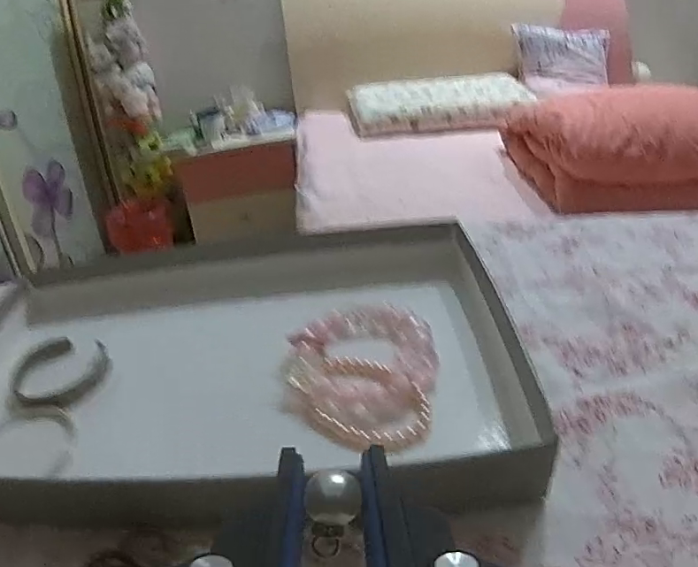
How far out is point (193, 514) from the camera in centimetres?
19.4

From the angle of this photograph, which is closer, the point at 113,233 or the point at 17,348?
the point at 17,348

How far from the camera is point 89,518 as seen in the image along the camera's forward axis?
19.9 cm

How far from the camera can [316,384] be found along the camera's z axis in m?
0.265

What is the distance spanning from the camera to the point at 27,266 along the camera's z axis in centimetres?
154.2

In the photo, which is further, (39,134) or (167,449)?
(39,134)

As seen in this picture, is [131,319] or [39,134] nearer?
[131,319]

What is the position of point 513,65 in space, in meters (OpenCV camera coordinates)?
(0.692, -0.931, 2.098)

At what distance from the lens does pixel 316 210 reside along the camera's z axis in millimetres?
1324

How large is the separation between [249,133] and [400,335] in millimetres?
1867

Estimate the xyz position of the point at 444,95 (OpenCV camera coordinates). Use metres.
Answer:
(0.346, -0.683, 1.875)

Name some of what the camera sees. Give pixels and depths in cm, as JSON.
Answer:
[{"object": "tray", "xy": [510, 342], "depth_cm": 25.0}, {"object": "large pearl", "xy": [330, 494], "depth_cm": 11.1}]

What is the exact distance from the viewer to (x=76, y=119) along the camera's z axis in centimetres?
199.3

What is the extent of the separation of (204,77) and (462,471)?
7.415 ft

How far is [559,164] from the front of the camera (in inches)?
46.29

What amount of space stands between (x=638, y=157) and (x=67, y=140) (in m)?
1.979

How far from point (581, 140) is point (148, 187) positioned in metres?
1.667

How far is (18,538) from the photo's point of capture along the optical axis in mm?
197
